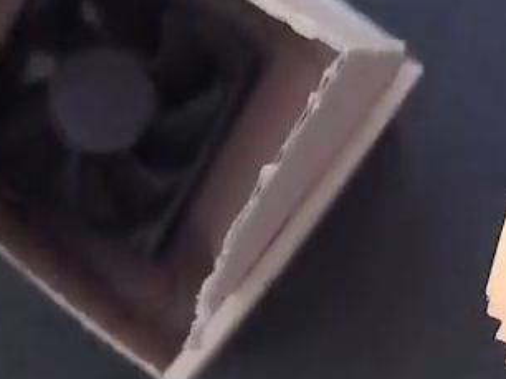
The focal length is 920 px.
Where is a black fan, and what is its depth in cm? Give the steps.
Position in the image: (118, 83)
Opposite edges: (4, 44), (213, 152)
Span in pixels = √((213 - 4)² + (152 - 44)²) = 235 px
True span ≈ 9.2 cm
Depth = focal length · true span / span in pixels = 920 · 9.2 / 235 = 36.0 cm
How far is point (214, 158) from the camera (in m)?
0.36
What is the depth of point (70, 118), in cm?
34.9
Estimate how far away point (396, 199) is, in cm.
35.4
